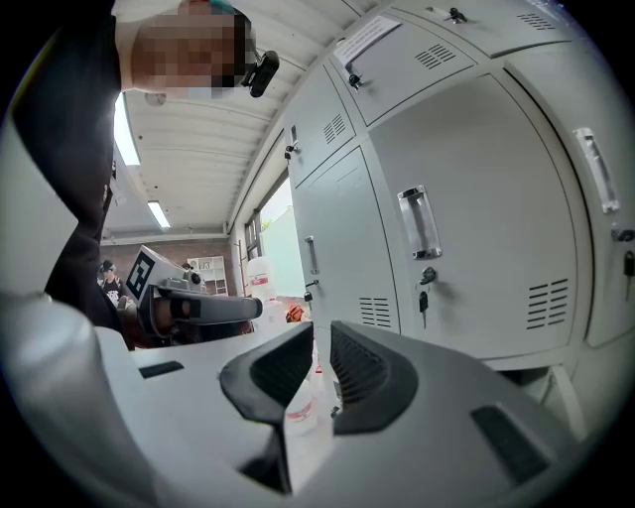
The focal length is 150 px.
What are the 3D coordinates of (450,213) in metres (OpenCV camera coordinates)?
(0.184, -0.052, 0.168)

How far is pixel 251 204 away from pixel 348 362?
355.5 centimetres

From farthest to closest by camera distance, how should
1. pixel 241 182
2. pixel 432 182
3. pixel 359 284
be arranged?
1. pixel 241 182
2. pixel 359 284
3. pixel 432 182

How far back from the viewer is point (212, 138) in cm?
143.9

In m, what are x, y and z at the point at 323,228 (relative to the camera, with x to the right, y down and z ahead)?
(0.010, -0.057, 0.387)

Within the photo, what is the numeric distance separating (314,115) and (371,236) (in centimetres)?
43.9

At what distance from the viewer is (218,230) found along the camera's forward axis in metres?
3.87

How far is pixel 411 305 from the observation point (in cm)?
22.7

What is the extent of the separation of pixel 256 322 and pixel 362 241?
1504mm

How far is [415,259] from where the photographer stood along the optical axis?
0.21m

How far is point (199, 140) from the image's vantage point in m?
1.37

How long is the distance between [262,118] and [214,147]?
0.80m

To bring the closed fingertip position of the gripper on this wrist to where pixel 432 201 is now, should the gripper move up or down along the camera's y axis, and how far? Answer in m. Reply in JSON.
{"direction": "up", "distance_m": 0.125}

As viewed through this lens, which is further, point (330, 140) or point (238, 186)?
point (238, 186)

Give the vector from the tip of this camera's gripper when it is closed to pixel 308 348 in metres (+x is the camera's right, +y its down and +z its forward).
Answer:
(-0.002, 0.018, -0.009)

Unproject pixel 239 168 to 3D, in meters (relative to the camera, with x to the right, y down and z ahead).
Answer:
(-1.383, -1.420, 2.209)

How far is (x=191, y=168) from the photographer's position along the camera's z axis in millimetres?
1766

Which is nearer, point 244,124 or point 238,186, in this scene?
point 244,124

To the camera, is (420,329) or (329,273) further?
(329,273)

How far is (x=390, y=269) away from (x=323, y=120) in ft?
1.45

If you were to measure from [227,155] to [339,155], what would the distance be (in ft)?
7.92

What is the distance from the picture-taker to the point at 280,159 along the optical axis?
1.91 meters

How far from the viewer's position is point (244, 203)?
9.795ft

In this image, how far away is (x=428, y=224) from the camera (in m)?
0.19

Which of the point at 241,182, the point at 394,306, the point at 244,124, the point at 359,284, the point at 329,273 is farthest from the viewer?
the point at 241,182

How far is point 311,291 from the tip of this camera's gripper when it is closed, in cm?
35.0

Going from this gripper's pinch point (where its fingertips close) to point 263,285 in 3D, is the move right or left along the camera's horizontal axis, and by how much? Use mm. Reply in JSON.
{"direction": "left", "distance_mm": 573}
